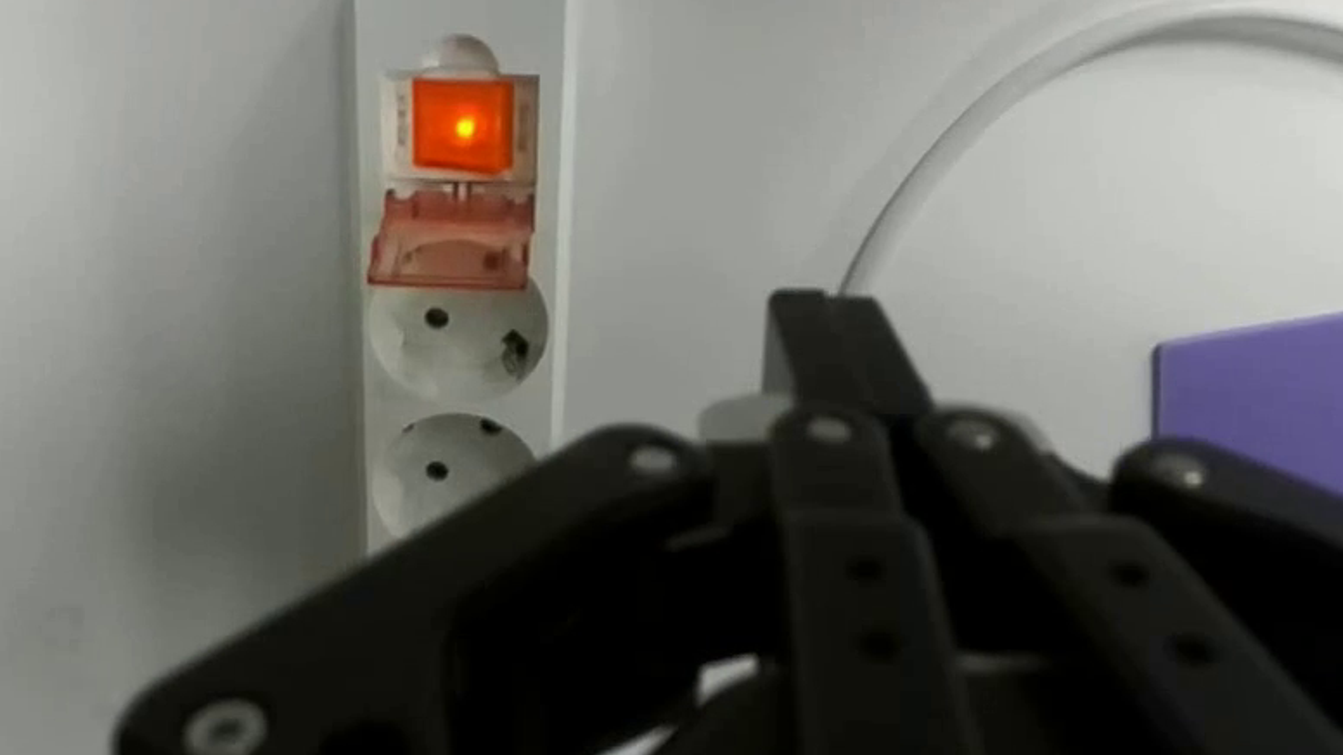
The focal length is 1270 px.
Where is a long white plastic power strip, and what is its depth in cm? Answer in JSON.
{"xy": [464, 383], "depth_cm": 30.2}
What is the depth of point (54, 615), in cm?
36.3
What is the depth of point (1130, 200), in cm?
32.2
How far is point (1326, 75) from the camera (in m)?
0.311
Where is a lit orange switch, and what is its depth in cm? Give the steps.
Pixel: (464, 123)
Edge pixels: (411, 126), (514, 126)
Apparent size = 514 - 411 = 103 px
Real size ≈ 2.3 cm
Depth = focal length × real size / apparent size = 1270 × 2.3 / 103 = 28.4 cm
